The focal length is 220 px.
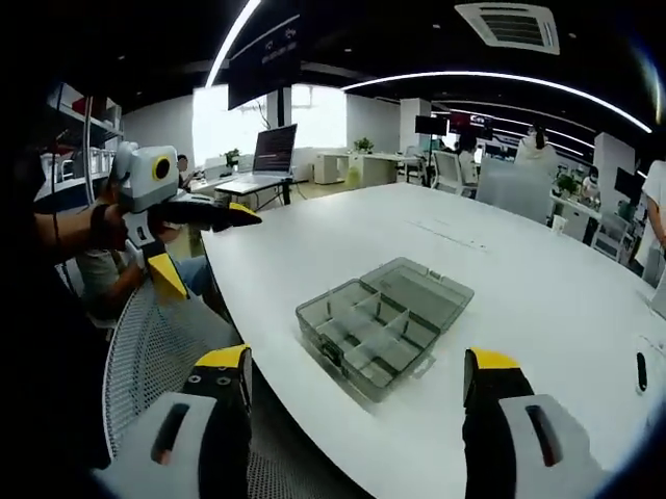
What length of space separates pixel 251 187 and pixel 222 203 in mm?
647

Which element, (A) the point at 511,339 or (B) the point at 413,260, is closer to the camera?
(A) the point at 511,339

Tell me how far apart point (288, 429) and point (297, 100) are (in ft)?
18.271

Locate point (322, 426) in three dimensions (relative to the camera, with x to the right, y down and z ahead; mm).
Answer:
(-30, 186, 182)

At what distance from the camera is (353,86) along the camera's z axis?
431.5 cm

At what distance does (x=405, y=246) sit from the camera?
553 mm

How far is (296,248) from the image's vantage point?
0.548 m

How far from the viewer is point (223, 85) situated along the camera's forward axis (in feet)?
9.522

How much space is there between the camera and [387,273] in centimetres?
38.8

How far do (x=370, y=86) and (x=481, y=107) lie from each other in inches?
120.69

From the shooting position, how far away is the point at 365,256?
512 millimetres

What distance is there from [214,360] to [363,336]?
9.57 inches

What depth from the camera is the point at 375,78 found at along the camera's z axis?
3.758 m

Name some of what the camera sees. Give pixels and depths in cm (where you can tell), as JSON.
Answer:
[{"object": "laptop", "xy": [273, 155], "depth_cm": 94.7}, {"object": "mesh chair", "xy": [155, 343]}]

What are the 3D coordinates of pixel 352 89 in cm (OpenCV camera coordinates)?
(5.2, -438.8, 469.0)

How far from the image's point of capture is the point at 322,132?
4.784 metres

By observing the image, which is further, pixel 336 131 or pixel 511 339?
pixel 336 131

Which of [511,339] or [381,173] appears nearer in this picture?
[511,339]
